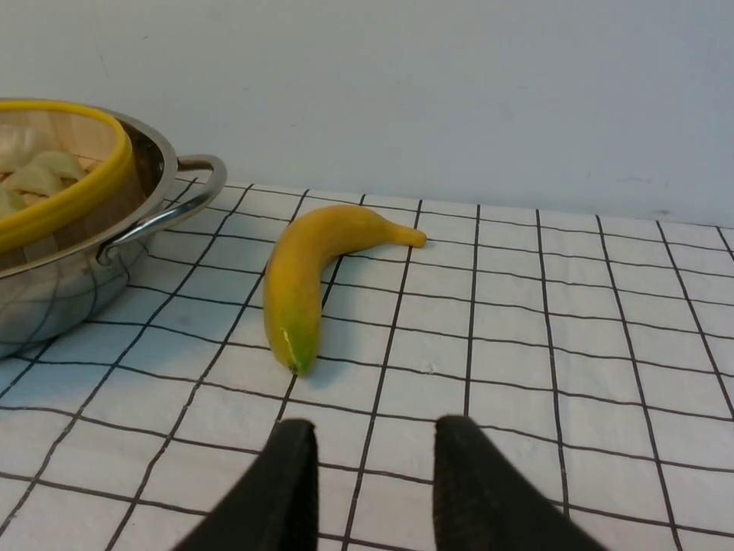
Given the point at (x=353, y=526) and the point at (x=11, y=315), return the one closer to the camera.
point at (x=353, y=526)
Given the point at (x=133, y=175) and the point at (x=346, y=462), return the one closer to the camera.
point at (x=346, y=462)
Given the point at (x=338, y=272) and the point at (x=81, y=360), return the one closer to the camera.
point at (x=81, y=360)
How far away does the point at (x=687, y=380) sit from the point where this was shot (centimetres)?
39.9
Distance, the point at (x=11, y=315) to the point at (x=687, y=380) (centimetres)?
37.1
